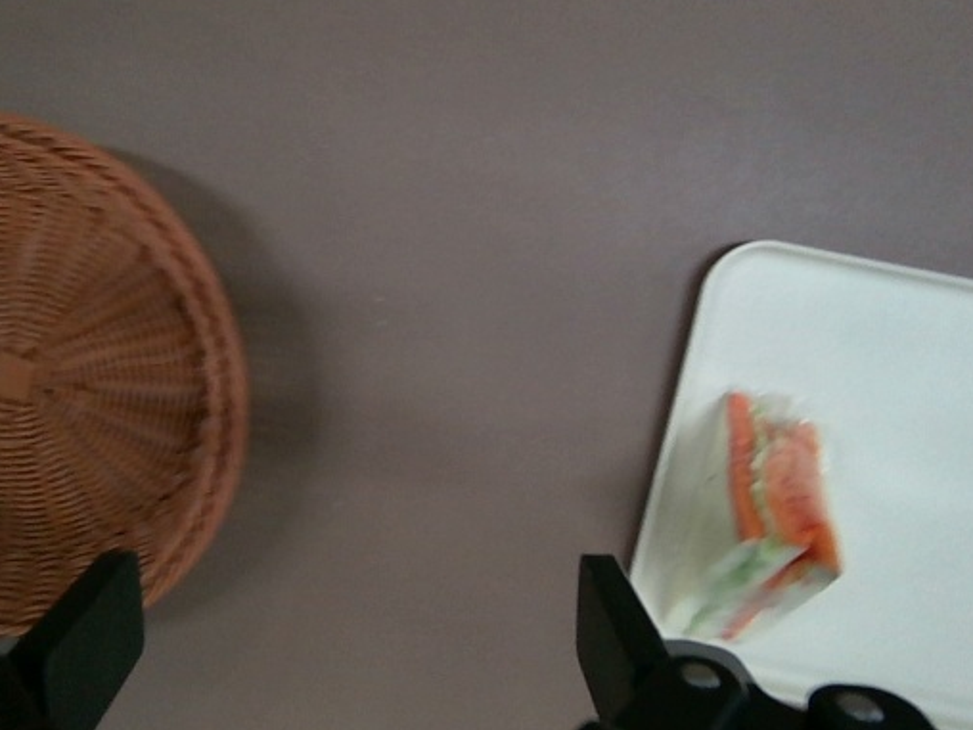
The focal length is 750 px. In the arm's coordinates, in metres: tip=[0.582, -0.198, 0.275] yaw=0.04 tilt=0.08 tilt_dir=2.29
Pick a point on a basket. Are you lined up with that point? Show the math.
Basket: pixel (6, 374)
Spot straight below the gripper: (421, 367)
Offset right in the picture ≈ -0.243 m
Offset up in the picture ≈ -0.001 m
Picture right, in the arm's axes = (cos(yaw), sin(yaw)) = (cos(0.04), sin(0.04)) = (0.999, 0.040)
Picture up, in the arm's axes = (-sin(yaw), cos(yaw)) = (-0.040, 0.999)
Move = offset right · picture right + offset up · picture up = -0.243 · (0.999, 0.040) + (-0.001) · (-0.040, 0.999) = (-0.243, -0.011) m
Goal = tip + move = (0.582, -0.198) + (-0.243, -0.011) = (0.339, -0.209) m
Distance to move = √((-0.243)² + (-0.011)²) = 0.243 m
Lined up (within 0.02 m)? 0.243 ≥ 0.02, so no
